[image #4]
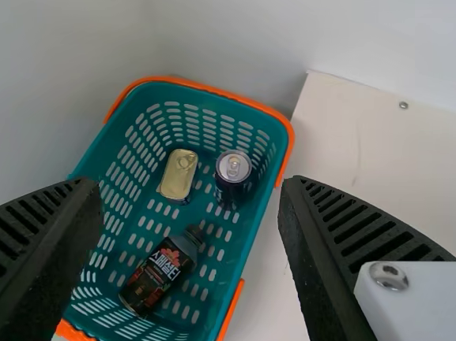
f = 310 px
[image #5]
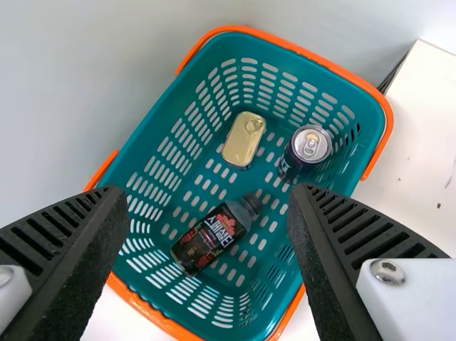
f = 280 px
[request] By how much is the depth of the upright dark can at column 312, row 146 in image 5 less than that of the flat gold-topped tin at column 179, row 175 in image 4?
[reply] 19.7 cm
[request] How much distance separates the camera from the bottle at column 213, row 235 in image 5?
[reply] 43.5 cm
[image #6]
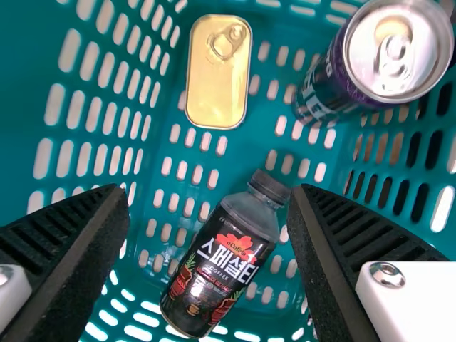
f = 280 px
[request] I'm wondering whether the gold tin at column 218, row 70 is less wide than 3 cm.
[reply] No
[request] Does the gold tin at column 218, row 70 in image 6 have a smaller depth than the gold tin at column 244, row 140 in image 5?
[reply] Yes
